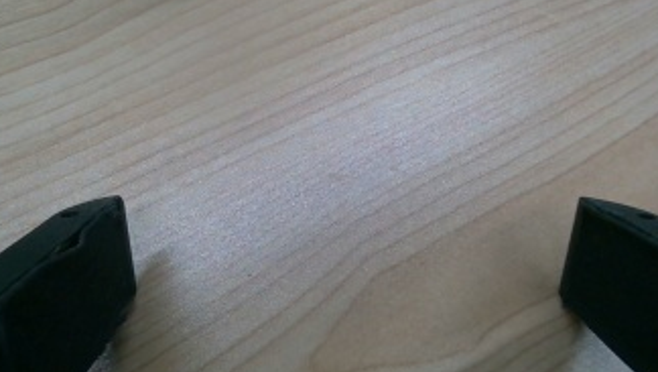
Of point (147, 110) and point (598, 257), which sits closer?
point (598, 257)

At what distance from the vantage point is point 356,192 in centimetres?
10.8

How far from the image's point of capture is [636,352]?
74 mm

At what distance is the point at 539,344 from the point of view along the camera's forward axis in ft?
0.312

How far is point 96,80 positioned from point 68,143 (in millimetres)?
21

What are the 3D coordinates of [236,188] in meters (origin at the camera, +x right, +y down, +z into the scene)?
(-0.023, 0.000, 0.106)

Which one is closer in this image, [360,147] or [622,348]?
[622,348]

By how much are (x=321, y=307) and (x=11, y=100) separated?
0.100m

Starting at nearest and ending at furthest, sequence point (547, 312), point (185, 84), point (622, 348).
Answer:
point (622, 348) → point (547, 312) → point (185, 84)

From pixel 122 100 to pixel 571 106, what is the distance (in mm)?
122

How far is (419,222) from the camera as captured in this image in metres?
0.105

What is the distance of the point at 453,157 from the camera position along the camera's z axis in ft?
0.374

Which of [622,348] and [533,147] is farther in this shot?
[533,147]

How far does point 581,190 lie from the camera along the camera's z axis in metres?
0.112

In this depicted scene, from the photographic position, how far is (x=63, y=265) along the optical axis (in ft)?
0.205

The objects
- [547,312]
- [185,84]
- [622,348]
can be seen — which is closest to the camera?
[622,348]

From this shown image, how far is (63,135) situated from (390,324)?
94 mm

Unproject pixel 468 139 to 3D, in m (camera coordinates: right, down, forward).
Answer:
(0.036, -0.012, 0.117)

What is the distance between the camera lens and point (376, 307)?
0.096 m

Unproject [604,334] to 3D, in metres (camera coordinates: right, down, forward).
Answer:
(0.048, 0.026, 0.080)

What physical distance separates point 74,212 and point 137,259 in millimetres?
26

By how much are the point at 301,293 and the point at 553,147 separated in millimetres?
75

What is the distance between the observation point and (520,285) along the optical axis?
0.100m
